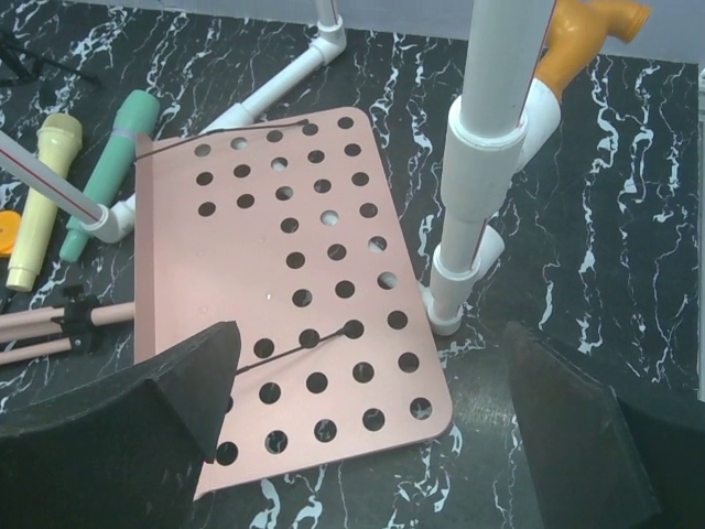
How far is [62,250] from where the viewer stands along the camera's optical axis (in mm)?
574

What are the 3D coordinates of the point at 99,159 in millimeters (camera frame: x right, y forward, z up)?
(-313, 608, 131)

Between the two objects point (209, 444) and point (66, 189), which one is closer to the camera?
point (209, 444)

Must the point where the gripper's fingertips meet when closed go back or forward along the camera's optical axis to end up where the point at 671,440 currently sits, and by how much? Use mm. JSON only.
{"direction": "back", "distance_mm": 87}

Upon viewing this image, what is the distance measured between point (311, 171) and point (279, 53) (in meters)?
0.240

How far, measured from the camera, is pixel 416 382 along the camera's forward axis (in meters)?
0.431

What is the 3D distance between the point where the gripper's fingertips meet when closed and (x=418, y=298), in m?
0.328

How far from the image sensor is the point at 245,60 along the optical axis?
0.685m

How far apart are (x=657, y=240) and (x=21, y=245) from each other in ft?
2.365

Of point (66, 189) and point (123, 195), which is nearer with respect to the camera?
point (66, 189)

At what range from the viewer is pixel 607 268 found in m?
0.493

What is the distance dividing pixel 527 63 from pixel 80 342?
53.2 centimetres

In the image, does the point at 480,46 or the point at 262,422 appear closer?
the point at 480,46

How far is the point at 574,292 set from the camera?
1.604 ft

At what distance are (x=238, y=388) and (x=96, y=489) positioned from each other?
0.375 m

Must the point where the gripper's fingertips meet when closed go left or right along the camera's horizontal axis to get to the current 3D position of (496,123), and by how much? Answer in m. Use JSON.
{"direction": "right", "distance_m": 0.050}

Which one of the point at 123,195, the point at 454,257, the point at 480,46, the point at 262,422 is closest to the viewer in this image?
the point at 480,46

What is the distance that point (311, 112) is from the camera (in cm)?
58.8

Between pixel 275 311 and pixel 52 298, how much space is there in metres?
0.298

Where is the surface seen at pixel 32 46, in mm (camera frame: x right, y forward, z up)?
(-492, 758, 335)

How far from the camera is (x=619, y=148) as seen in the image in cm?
54.8

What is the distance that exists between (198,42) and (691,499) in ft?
2.595

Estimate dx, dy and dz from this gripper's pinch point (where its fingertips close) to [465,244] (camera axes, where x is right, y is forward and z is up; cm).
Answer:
(6.2, 13.6, 3.3)

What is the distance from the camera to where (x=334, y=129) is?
57.4 cm

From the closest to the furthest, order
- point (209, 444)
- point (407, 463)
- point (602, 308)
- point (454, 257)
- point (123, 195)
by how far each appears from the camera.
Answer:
point (209, 444), point (454, 257), point (407, 463), point (602, 308), point (123, 195)

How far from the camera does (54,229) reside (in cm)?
61.2

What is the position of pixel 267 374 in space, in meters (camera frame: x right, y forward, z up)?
(-0.078, 0.441, -0.101)
